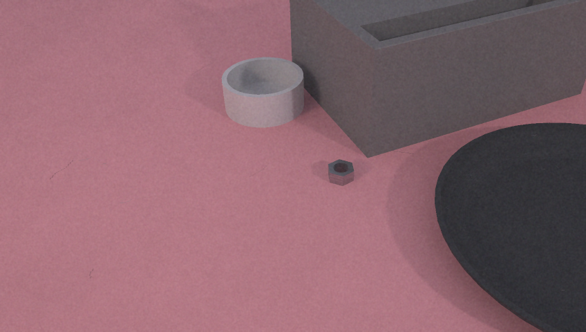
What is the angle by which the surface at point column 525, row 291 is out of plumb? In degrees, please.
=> 90 degrees
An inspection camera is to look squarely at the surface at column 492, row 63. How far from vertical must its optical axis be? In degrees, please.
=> 90 degrees
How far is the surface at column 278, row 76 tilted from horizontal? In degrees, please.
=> 90 degrees
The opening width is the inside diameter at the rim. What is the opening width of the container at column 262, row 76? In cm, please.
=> 4.4 cm
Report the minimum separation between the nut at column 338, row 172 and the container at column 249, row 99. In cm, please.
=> 5.5 cm
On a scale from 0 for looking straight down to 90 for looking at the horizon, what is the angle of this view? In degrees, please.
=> 52 degrees
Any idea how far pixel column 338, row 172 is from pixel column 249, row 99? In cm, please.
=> 7.5 cm
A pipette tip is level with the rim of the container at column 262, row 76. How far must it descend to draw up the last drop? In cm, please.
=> 1.6 cm
